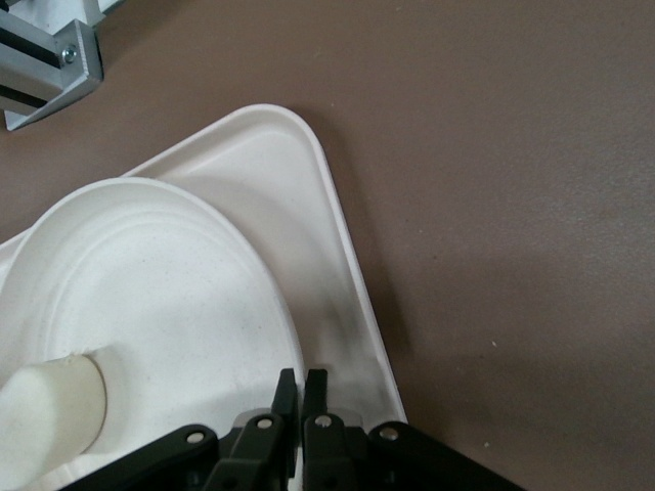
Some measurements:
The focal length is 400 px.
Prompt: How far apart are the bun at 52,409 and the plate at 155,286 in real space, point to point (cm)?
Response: around 7.3cm

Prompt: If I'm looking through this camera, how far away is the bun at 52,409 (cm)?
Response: around 18.5cm

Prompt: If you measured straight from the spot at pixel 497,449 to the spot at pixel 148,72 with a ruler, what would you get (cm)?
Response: around 25.0cm

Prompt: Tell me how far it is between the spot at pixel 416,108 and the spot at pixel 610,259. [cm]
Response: around 9.0cm

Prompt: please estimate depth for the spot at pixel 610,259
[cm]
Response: around 13.4cm

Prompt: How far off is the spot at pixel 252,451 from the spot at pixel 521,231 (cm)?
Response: around 11.6cm

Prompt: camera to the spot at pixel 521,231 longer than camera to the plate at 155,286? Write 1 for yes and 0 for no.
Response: 0

